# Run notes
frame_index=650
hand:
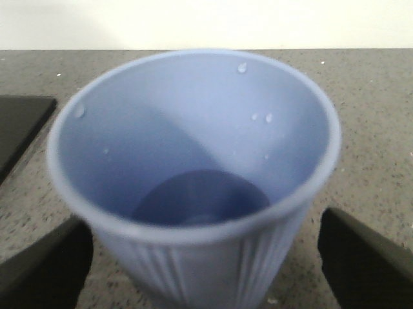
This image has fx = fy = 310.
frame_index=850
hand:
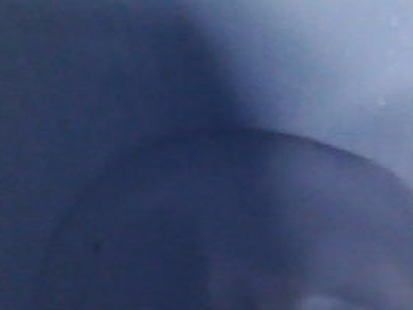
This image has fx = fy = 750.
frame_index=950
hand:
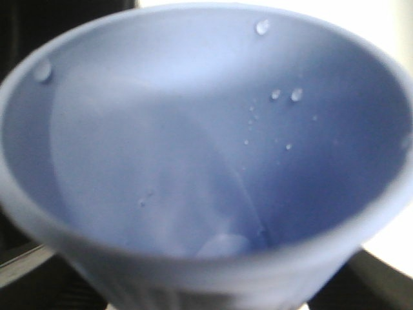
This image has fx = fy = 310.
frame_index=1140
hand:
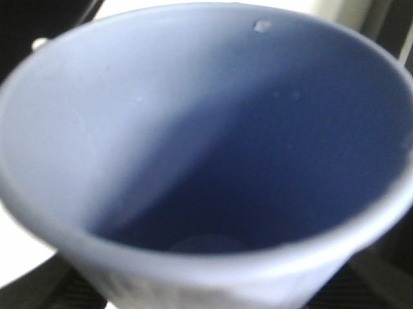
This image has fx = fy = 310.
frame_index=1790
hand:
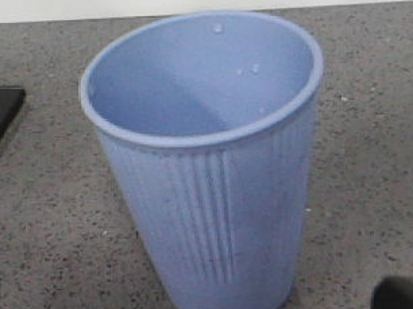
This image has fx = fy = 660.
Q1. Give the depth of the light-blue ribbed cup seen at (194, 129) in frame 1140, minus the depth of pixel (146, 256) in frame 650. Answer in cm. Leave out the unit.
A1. 5.0

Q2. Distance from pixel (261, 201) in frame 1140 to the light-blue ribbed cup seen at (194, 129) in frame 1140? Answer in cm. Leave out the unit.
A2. 4.2

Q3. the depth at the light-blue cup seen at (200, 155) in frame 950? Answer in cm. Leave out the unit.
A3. 13.6

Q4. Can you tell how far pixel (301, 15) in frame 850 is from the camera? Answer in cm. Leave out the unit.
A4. 12.8

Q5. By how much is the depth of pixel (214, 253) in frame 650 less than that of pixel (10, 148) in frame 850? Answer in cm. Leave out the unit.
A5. 4.5

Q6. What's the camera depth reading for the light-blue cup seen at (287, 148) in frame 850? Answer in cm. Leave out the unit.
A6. 15.0

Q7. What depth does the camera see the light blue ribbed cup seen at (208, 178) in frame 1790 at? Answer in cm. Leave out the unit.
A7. 20.0

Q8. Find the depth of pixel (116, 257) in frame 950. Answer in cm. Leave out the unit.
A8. 5.9

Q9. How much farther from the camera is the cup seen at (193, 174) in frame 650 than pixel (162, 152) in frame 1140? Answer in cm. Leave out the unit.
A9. 3.4

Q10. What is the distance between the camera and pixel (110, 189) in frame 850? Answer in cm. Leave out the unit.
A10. 14.1

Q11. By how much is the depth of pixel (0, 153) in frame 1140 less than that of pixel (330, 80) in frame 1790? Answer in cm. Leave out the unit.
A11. 33.6

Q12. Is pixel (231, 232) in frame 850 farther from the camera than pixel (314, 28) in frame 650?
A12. no

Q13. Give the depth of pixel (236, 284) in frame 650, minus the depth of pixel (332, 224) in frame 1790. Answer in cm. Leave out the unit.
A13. -21.8

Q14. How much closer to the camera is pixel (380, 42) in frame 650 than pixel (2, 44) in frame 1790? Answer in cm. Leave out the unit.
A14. 15.1

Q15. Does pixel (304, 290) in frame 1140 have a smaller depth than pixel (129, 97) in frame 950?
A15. yes

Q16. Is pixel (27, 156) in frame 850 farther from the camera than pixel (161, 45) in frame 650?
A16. no

